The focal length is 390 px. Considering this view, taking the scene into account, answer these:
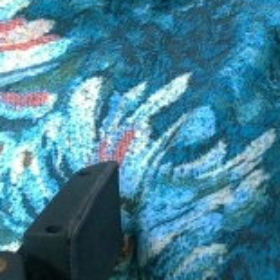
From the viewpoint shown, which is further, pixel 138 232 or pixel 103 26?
pixel 103 26

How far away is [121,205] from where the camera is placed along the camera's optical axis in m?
0.093

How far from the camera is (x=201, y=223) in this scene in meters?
0.083

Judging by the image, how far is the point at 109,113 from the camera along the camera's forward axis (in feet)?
0.342

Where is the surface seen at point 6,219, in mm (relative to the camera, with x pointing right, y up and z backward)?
(-30, -18, -94)

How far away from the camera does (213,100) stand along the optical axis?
0.318 feet

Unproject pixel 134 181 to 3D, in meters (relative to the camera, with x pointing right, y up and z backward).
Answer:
(-0.001, -0.010, -0.095)

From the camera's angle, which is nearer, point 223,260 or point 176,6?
point 223,260

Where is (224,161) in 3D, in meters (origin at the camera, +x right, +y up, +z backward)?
(0.020, -0.005, -0.091)

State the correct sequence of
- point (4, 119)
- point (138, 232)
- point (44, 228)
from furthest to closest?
point (4, 119)
point (138, 232)
point (44, 228)

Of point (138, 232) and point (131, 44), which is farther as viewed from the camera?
point (131, 44)

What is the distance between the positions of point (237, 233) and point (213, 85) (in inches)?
1.53

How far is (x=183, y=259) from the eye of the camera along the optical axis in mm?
79

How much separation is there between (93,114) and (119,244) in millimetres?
35

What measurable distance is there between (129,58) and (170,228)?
2.09 inches

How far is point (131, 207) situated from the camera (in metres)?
0.092

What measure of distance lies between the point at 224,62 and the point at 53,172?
0.051 metres

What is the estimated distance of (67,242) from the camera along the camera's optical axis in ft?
0.213

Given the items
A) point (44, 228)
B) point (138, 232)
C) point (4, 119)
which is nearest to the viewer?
point (44, 228)

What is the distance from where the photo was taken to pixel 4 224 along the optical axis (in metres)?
0.094

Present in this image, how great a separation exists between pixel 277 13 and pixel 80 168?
0.217 feet

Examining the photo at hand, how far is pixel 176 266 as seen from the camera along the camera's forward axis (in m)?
0.079

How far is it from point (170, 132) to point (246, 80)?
2.3cm
